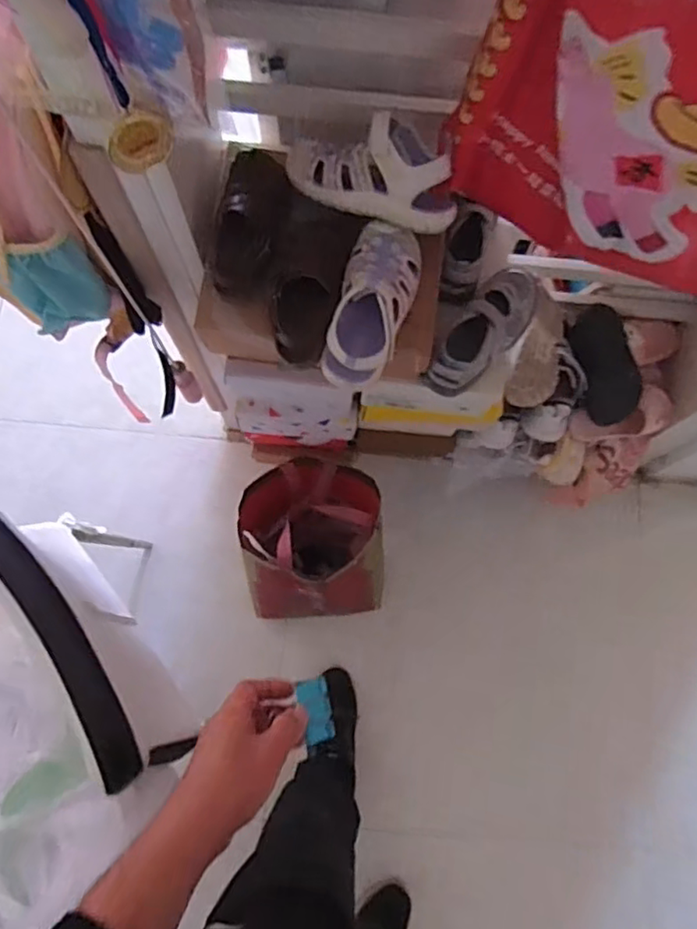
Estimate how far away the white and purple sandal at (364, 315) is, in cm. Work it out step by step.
Endpoints: (397, 227), (349, 388)
Physical size ≈ 19.6 cm
Size in the image = sqrt((397 - 349)^2 + (388 - 227)^2) = 168 px
Focal length ≈ 610 px
Depth = focal length * physical size / size in the image = 610 * 19.6 / 168 = 71.2 cm
